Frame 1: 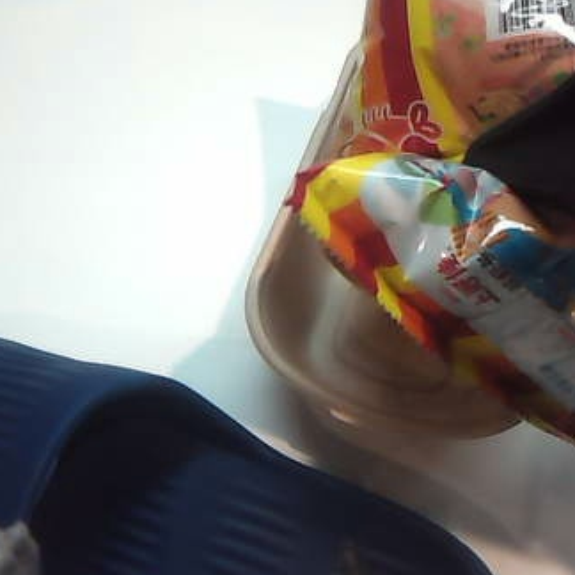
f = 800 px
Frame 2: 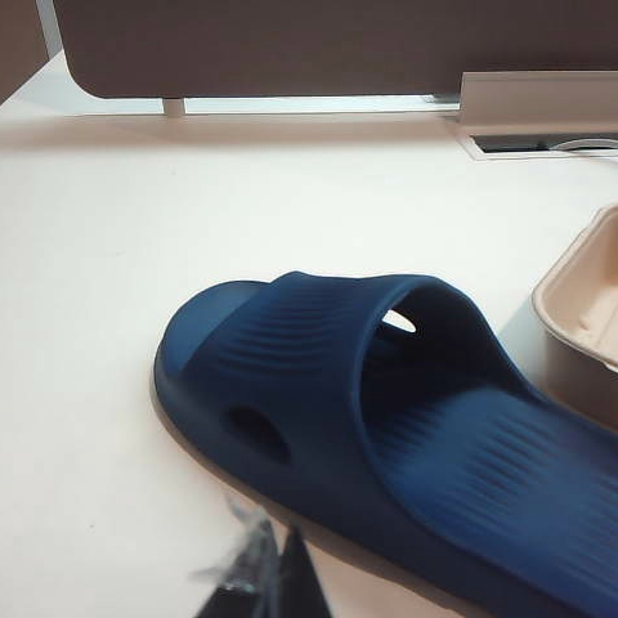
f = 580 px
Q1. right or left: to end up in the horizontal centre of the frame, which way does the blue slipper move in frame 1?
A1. right

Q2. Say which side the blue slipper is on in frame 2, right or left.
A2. right

